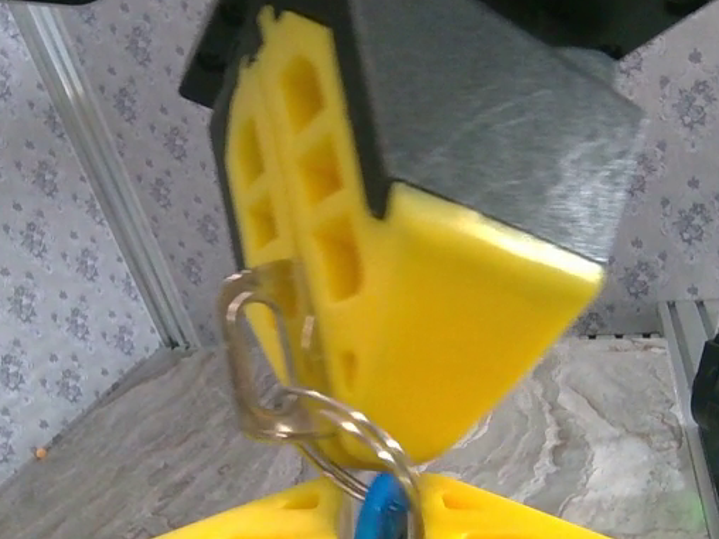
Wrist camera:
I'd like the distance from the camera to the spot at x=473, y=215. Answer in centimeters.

around 6.5 cm

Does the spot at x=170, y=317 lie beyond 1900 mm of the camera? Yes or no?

no

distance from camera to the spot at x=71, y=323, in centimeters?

around 77.7 cm

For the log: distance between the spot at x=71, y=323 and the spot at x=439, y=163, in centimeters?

around 82.7 cm

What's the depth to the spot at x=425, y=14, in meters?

around 0.069 m

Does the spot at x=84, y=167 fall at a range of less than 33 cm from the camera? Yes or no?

no

